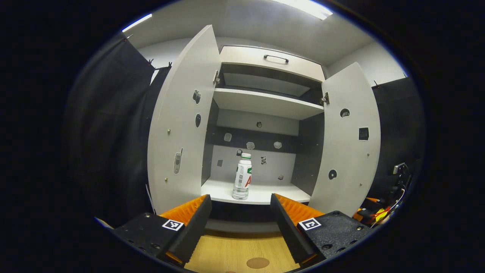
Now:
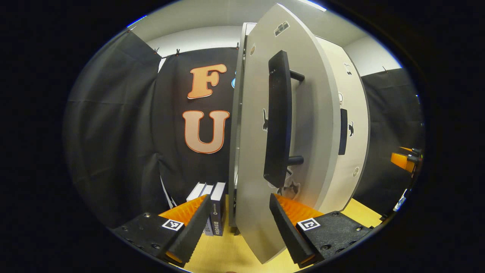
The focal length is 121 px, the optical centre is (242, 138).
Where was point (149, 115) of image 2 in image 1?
[140, 125]
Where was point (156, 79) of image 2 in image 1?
[148, 91]
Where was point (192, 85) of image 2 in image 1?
hidden
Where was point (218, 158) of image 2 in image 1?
hidden
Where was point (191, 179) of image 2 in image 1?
hidden
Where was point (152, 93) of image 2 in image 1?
[144, 104]
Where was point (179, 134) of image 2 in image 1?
hidden
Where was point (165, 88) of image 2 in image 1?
[155, 101]
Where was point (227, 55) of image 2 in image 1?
hidden
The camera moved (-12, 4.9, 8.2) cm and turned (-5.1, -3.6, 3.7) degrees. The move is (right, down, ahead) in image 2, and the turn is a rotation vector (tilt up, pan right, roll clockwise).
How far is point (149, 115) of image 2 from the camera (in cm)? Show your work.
Match in image 1: (140, 125)
Lens distortion: too large to triangulate
Depth ≈ 63.0 cm
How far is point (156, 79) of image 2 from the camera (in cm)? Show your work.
Match in image 1: (148, 91)
Lens distortion: too large to triangulate
Depth ≈ 65.4 cm
